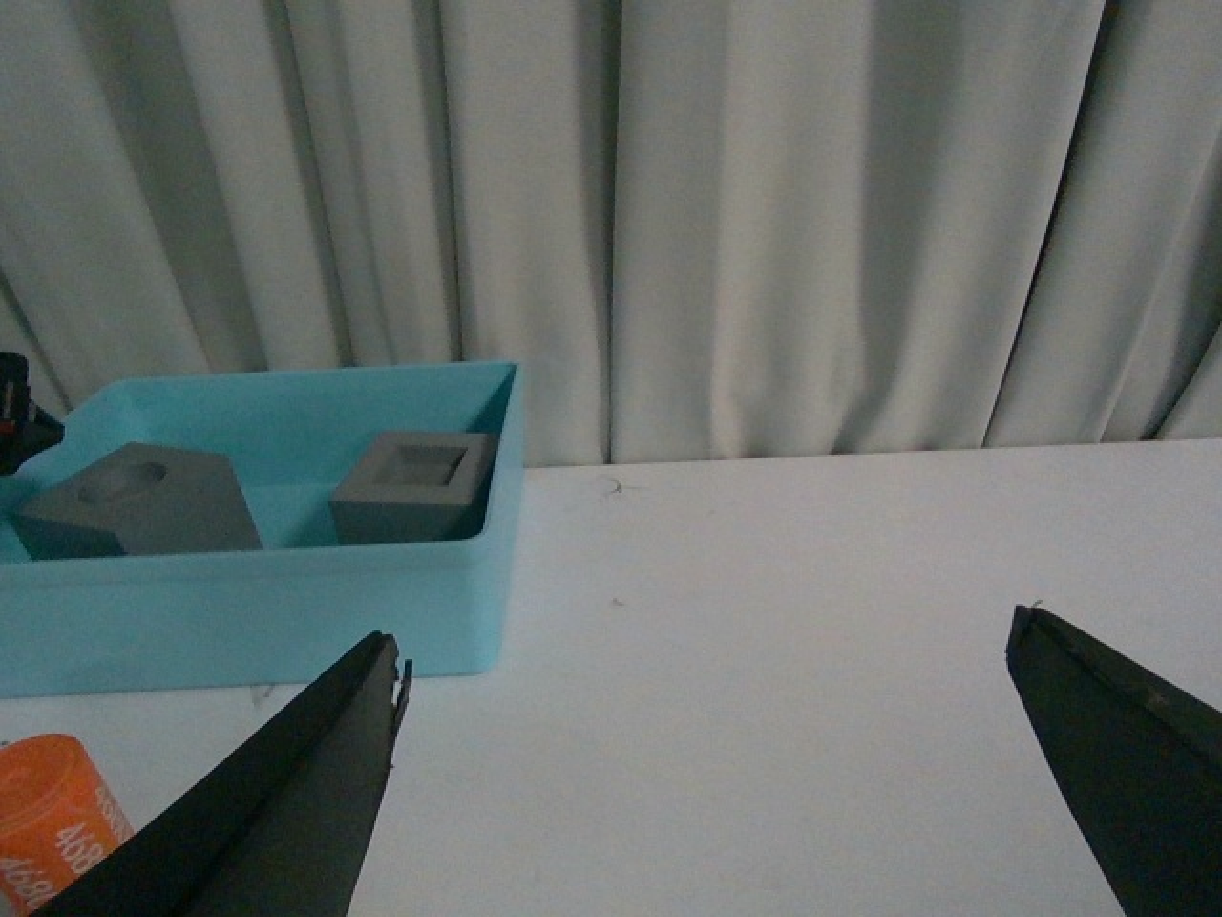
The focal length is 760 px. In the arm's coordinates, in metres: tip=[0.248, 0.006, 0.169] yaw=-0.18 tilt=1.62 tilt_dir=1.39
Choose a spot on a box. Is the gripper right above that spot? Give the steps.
Box: pixel (73, 631)
Going straight down, the gripper lands: below the image
Gap right in the image ≈ -0.307 m
Gap up in the image ≈ 0.238 m
Image right, in the arm's axes = (cos(yaw), sin(yaw)) = (cos(-0.18), sin(-0.18)) = (0.984, -0.179)
Image up, in the arm's axes = (-sin(yaw), cos(yaw)) = (0.179, 0.984)
Move = gap right × image right + gap up × image up = -0.307 × (0.984, -0.179) + 0.238 × (0.179, 0.984) = (-0.259, 0.289) m
Target = tip + move = (0.248, 0.006) + (-0.259, 0.289) = (-0.011, 0.295) m
Distance to move = √((-0.259)² + 0.289²) = 0.388 m
Lined up (within 0.02 m)? 0.388 ≥ 0.02, so no
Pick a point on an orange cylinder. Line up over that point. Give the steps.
Orange cylinder: pixel (62, 816)
Going straight down, the gripper lands: below the image
Gap right in the image ≈ -0.225 m
Gap up in the image ≈ 0.114 m
Image right, in the arm's axes = (cos(yaw), sin(yaw)) = (cos(-0.18), sin(-0.18)) = (0.984, -0.179)
Image up, in the arm's axes = (-sin(yaw), cos(yaw)) = (0.179, 0.984)
Move = gap right × image right + gap up × image up = -0.225 × (0.984, -0.179) + 0.114 × (0.179, 0.984) = (-0.201, 0.152) m
Target = tip + move = (0.248, 0.006) + (-0.201, 0.152) = (0.047, 0.158) m
Distance to move = √((-0.201)² + 0.152²) = 0.252 m
Already lined up (within 0.02 m)? 0.252 ≥ 0.02, so no
